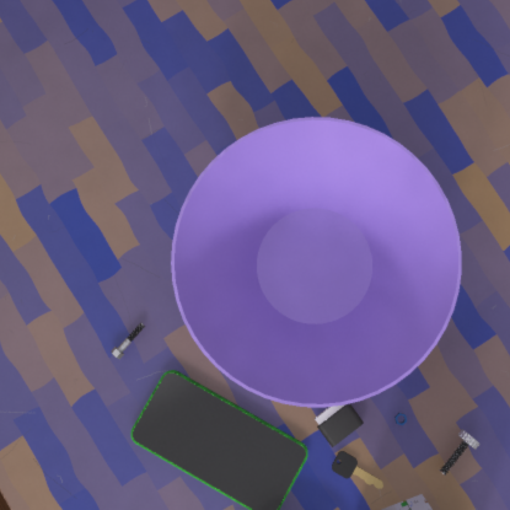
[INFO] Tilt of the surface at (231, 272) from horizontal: 53 deg
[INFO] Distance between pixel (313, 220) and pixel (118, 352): 0.209 m
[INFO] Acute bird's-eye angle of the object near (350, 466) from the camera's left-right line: 30 deg
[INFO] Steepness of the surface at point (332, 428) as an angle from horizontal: 1 deg
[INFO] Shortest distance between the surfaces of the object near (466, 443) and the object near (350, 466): 0.051 m
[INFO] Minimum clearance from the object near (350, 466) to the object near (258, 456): 0.023 m
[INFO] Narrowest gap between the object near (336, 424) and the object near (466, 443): 0.076 m
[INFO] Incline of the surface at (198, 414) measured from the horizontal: 0 deg
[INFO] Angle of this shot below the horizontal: 84 deg
